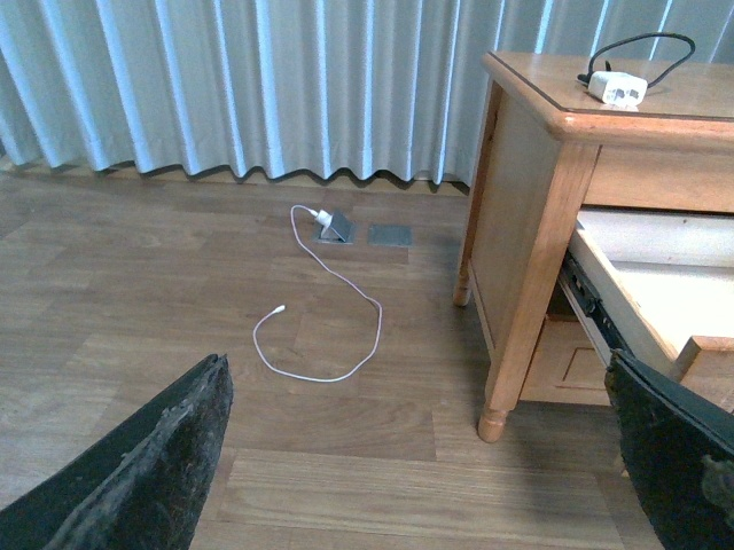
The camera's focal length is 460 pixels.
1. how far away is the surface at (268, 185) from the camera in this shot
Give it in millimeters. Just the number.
1561
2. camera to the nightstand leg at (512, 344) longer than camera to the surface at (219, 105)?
Nope.
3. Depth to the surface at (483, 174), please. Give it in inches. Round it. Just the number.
32
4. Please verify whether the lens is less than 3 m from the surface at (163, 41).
Yep.
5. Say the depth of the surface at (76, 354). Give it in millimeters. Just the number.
861
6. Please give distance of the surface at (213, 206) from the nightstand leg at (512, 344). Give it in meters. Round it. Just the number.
1.09
